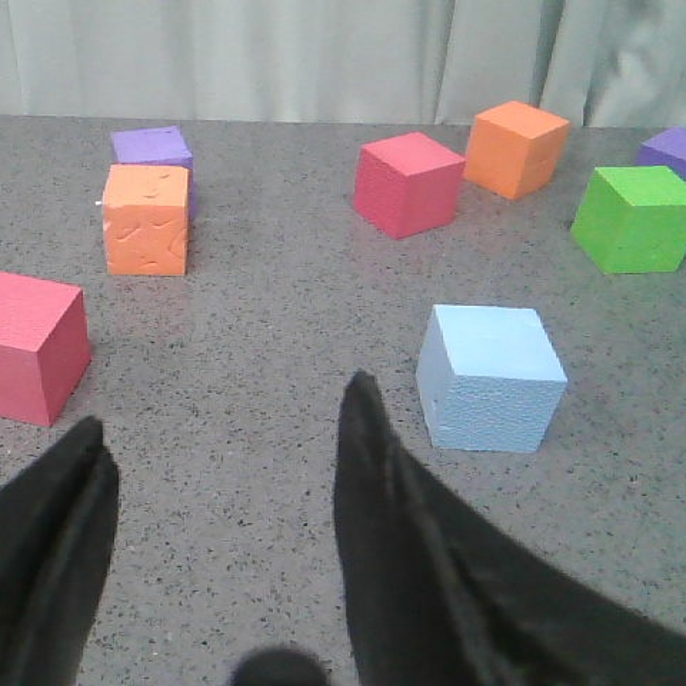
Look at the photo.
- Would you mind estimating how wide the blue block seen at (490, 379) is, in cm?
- 8.9 cm
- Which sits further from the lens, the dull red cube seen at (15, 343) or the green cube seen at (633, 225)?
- The green cube
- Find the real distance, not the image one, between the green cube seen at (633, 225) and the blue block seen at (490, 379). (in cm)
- 24.0 cm
